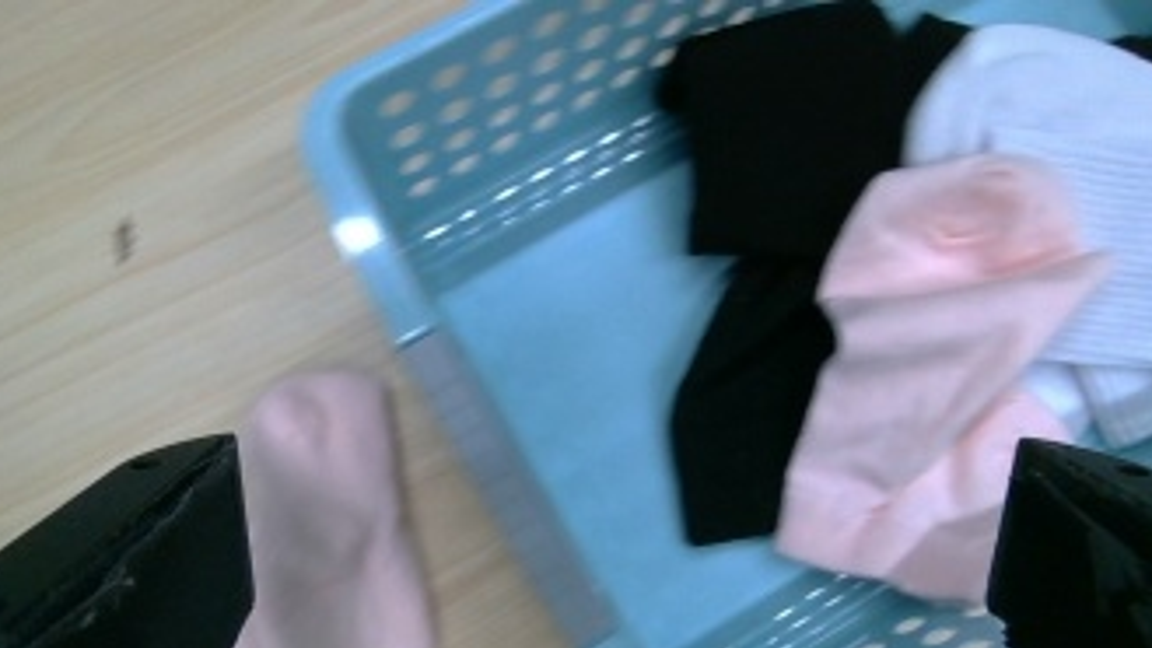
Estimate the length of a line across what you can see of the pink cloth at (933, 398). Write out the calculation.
Real span ~ 13.0 cm
Opposite edges: (889, 584), (992, 155)
Apparent span = sqrt((992 - 889)**2 + (584 - 155)**2) = 441 px
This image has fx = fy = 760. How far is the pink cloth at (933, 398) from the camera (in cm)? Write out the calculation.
Distance from the camera = focal length * real span / apparent span = 760 * 13.0 / 441 = 22.4 cm
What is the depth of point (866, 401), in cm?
22.8
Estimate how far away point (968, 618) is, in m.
0.217
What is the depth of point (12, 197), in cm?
25.8
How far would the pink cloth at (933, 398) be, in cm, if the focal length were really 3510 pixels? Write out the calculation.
Distance from the camera = focal length * real span / apparent span = 3510 * 13.0 / 441 = 103.5 cm
